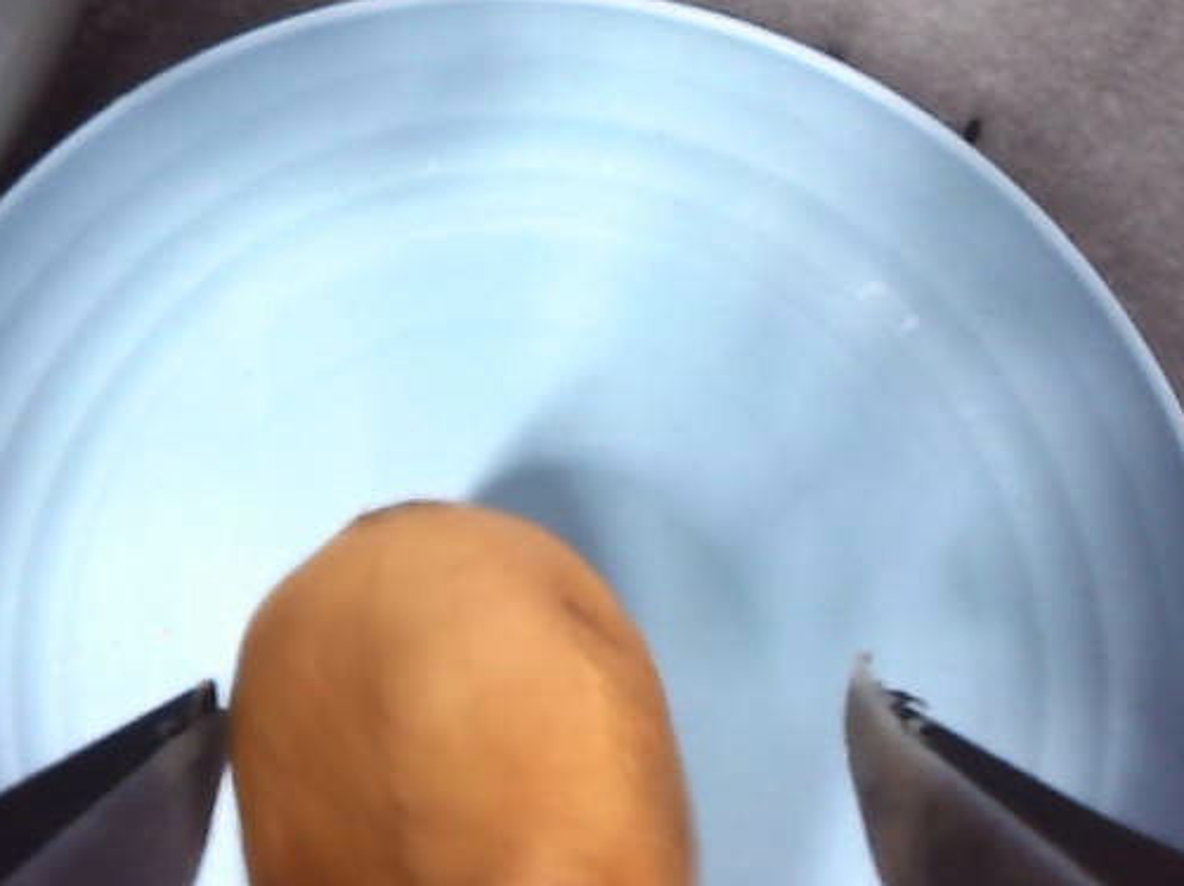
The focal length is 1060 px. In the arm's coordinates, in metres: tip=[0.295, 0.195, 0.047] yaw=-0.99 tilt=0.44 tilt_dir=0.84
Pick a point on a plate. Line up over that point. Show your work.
Plate: pixel (603, 265)
Spot straight below the gripper: (540, 710)
Gap right in the picture ≈ 0.006 m
Gap up in the picture ≈ 0.064 m
Picture right, in the arm's axes = (cos(yaw), sin(yaw)) = (cos(-0.99), sin(-0.99)) = (0.549, -0.836)
Picture up, in the arm's axes = (-sin(yaw), cos(yaw)) = (0.836, 0.549)
Move = gap right × picture right + gap up × picture up = 0.006 × (0.549, -0.836) + 0.064 × (0.836, 0.549) = (0.057, 0.030) m
Goal = tip + move = (0.295, 0.195) + (0.057, 0.030) = (0.352, 0.225) m
Distance to move = √(0.057² + 0.030²) = 0.064 m
Lined up before the move (within 0.02 m)? 0.064 ≥ 0.02, so no
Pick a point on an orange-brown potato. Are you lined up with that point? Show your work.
Orange-brown potato: pixel (462, 790)
Spot straight below the gripper: (540, 710)
Gap right in the picture ≈ -0.005 m
Gap up in the picture ≈ -0.006 m
Picture right, in the arm's axes = (cos(yaw), sin(yaw)) = (cos(-0.99), sin(-0.99)) = (0.549, -0.836)
Picture up, in the arm's axes = (-sin(yaw), cos(yaw)) = (0.836, 0.549)
Move = gap right × picture right + gap up × picture up = -0.005 × (0.549, -0.836) + (-0.006) × (0.836, 0.549) = (-0.008, 0.001) m
Goal = tip + move = (0.295, 0.195) + (-0.008, 0.001) = (0.287, 0.196) m
Distance to move = √((-0.008)² + 0.001²) = 0.008 m
Lined up (within 0.02 m)? 0.008 < 0.02, so yes
